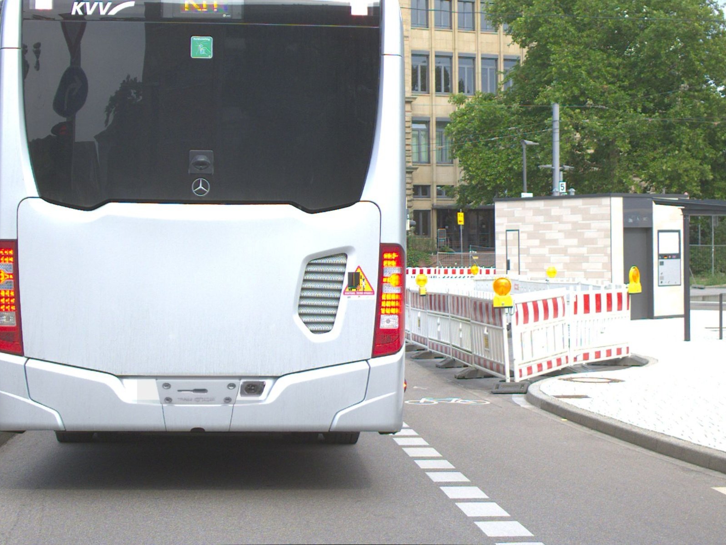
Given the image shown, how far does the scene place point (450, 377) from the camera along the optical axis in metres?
20.1

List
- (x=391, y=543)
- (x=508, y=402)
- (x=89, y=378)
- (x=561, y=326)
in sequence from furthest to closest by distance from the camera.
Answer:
(x=561, y=326) > (x=508, y=402) > (x=89, y=378) > (x=391, y=543)

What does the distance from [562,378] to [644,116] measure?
204 feet

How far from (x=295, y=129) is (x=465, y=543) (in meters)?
2.65

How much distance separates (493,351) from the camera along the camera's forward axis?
1931 cm

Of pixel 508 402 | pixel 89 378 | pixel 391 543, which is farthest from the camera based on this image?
pixel 508 402

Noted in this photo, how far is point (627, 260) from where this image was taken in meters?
35.0

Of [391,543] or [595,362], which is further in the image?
[595,362]

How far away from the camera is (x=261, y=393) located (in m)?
9.18

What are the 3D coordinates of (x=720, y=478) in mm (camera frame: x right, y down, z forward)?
(2503, 1428, 10933)

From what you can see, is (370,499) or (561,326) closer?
(370,499)

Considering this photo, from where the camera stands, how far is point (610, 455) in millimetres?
12063

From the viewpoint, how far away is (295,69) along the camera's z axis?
912 cm

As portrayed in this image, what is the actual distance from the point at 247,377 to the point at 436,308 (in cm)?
1579

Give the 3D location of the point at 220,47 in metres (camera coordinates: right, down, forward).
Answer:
(-0.84, -1.31, 9.14)

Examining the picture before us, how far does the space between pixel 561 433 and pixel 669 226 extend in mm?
23044

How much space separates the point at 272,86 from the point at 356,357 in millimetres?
1663

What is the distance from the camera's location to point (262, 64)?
9142 millimetres

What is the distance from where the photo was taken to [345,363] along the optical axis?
9191 mm

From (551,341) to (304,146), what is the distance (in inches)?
383

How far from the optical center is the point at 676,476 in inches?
430

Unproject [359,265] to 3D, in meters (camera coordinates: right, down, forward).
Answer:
(-0.02, -0.04, 9.24)
